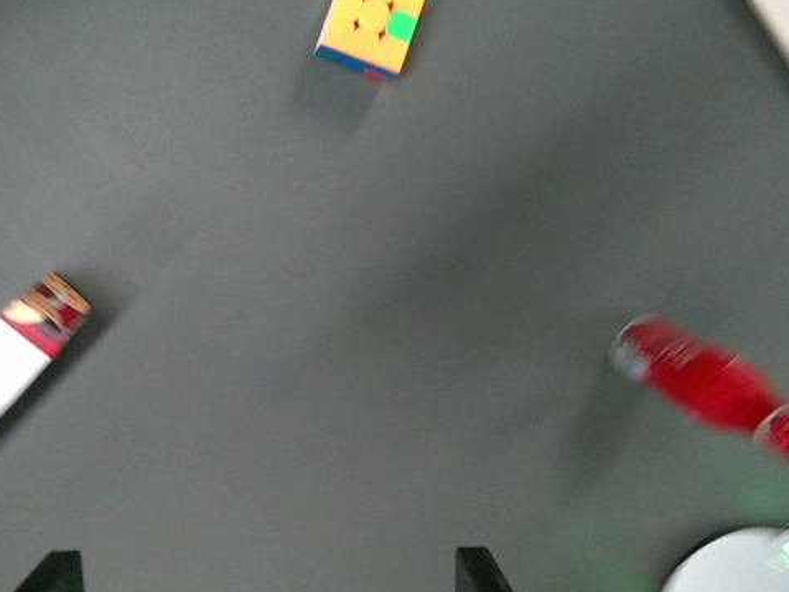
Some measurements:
**If a vertical line is drawn on the image halfway between the puzzle cube at (371, 14) and the red bottle at (715, 386), is the puzzle cube at (371, 14) to its right or left?
A) right
B) left**
B

**If every pixel's x is replaced by the image width minus x, which side of the red bottle at (715, 386) does the puzzle cube at (371, 14) land on, left or right?
A) right
B) left**
A

**If a level laser beam moves upward across the image from its bottom, which of the red bottle at (715, 386) or the puzzle cube at (371, 14) does it cross first?
A) the puzzle cube
B) the red bottle**
B

**If you spun the picture half a turn, which of the red bottle at (715, 386) or the puzzle cube at (371, 14) would sit higher in the frame?
A) the puzzle cube
B) the red bottle**
B

